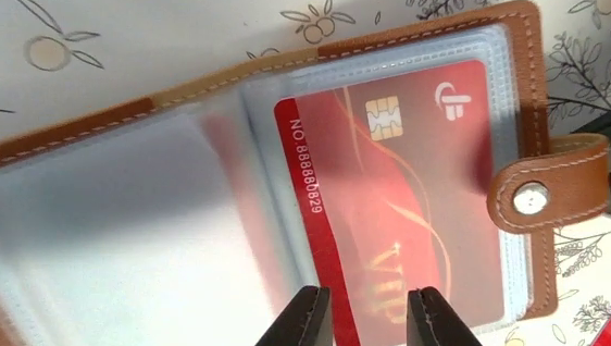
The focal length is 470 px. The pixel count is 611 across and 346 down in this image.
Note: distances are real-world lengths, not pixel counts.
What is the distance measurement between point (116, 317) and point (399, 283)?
77mm

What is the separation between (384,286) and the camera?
0.139m

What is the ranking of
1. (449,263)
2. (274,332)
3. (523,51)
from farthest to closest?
(449,263)
(523,51)
(274,332)

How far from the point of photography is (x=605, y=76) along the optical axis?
0.146 meters

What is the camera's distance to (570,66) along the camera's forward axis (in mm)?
142

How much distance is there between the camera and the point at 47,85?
0.385 ft

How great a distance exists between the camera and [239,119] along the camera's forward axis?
0.118 metres

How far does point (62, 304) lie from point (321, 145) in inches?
3.02

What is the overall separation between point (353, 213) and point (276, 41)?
1.98 inches

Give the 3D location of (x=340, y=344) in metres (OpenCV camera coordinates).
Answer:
(0.011, 0.053, 0.148)

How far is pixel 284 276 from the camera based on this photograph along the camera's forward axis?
136 mm

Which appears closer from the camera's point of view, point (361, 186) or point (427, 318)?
point (427, 318)

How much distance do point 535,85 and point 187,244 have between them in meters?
0.100

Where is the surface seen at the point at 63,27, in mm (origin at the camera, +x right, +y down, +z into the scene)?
(-55, -34, 113)

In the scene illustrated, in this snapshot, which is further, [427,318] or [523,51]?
[523,51]

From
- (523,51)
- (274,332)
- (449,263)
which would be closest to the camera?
(274,332)

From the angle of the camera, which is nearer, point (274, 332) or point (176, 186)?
point (274, 332)

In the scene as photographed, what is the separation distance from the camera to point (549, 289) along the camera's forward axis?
0.475 feet

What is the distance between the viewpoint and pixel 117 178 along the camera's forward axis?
0.388ft

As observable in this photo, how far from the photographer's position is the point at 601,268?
0.177m

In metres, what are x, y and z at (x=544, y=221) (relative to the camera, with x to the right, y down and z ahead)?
(0.062, 0.013, 0.117)

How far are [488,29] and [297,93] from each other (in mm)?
50

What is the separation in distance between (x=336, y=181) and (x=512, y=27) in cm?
6.0
